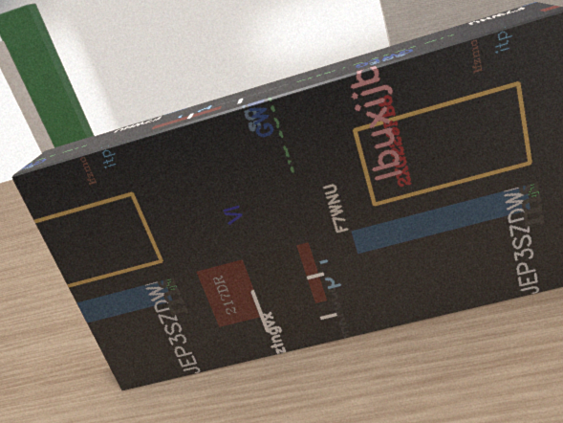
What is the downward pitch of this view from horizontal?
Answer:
~22°
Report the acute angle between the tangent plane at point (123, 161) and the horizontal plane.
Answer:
~90°
